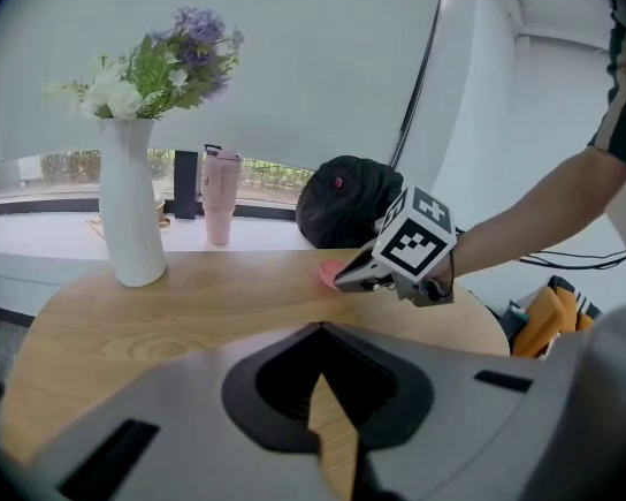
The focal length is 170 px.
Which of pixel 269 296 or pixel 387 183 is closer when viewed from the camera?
pixel 269 296

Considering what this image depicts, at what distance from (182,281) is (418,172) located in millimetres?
925

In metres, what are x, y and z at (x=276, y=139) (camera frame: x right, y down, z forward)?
(-0.125, -0.373, 0.516)

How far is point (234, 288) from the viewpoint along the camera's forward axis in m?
0.273

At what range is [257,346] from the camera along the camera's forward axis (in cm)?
7.7

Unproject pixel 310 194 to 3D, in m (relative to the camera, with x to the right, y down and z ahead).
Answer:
(-0.010, -0.190, 0.566)

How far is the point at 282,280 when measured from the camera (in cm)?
32.3

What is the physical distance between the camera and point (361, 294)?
0.343 meters

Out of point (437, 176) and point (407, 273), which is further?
point (437, 176)

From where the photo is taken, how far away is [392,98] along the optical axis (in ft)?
1.865

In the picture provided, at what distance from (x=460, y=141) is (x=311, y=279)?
2.929ft

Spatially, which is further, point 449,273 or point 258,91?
point 258,91

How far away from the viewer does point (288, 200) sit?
775 mm

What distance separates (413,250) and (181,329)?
28.7cm

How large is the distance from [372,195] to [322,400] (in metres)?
0.436

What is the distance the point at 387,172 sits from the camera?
0.430 meters

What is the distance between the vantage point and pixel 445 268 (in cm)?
18.8

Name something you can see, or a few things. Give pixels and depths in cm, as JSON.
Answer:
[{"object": "cup", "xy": [328, 273], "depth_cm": 34.7}]
